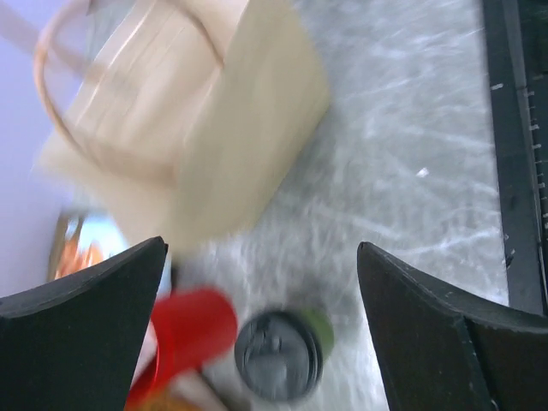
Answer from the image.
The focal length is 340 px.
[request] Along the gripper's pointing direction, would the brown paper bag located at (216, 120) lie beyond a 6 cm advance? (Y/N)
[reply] Y
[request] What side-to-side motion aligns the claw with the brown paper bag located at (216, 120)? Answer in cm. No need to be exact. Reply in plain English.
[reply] Laterally, the brown paper bag located at (216, 120) lies away from the gripper tips by 4 cm to the left.
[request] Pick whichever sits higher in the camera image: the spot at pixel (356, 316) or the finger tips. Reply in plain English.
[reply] The finger tips are higher in the camera image.
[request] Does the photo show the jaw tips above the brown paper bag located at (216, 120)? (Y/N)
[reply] N.
